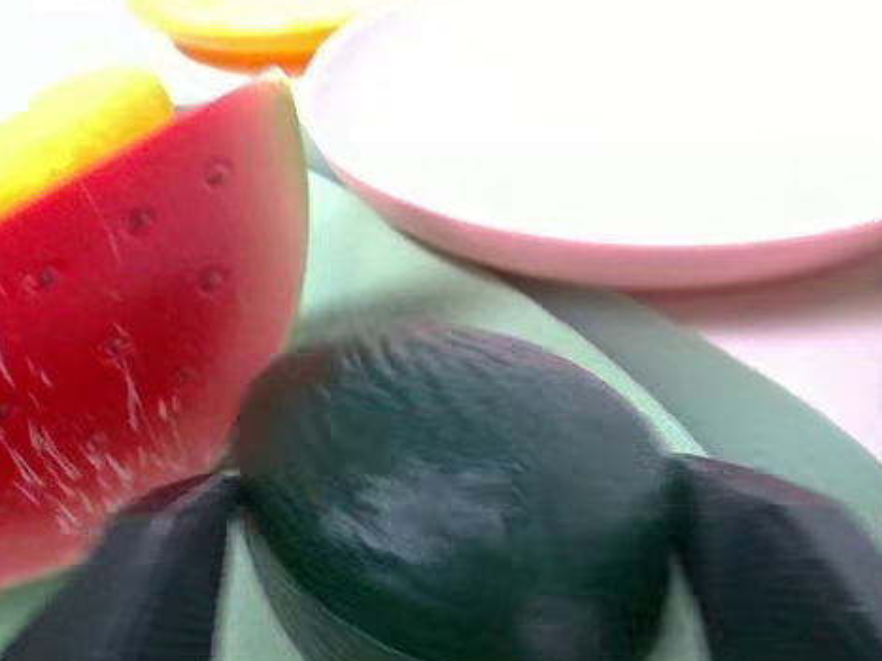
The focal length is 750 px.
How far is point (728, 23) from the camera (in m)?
0.260
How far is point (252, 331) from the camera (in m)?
0.145
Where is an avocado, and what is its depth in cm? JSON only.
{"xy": [459, 495], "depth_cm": 8.3}
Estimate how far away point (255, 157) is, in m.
0.134
